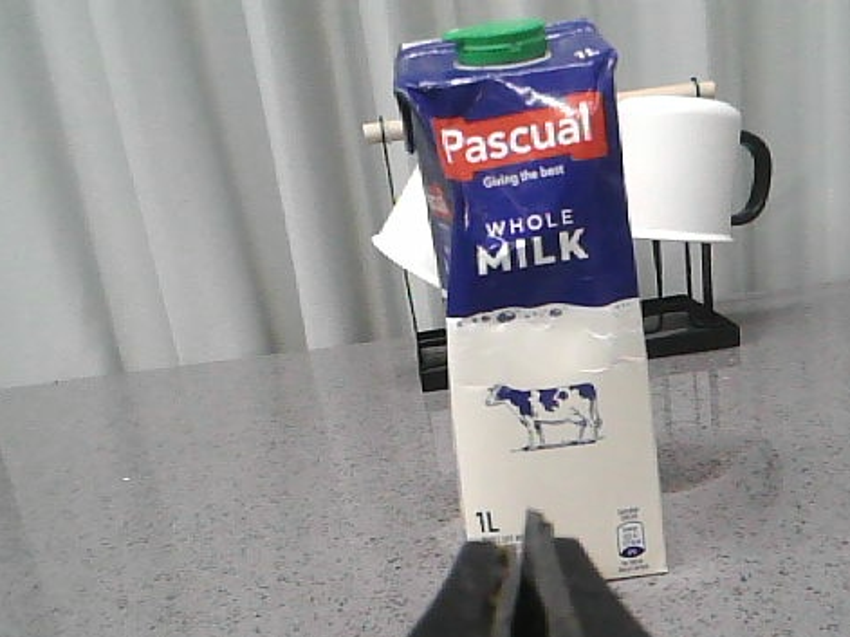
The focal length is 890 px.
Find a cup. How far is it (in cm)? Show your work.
Position in the image: (679, 139)
Edge pixels: (694, 98), (694, 240)
Size in pixels = 240 - 98 = 142 px
Real size ≈ 8.7 cm
Distance from the camera = focal length · real size / size in pixels = 890 · 8.7 / 142 = 54.5 cm
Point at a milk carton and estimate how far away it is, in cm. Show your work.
Position in the image: (509, 103)
Edge pixels: (448, 311), (636, 292)
Size in pixels = √((636 - 448)² + (311 - 292)²) = 189 px
Real size ≈ 6.4 cm
Distance from the camera = focal length · real size / size in pixels = 890 · 6.4 / 189 = 30.1 cm
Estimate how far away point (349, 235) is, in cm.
77.1
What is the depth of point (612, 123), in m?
0.29
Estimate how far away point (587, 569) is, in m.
0.10
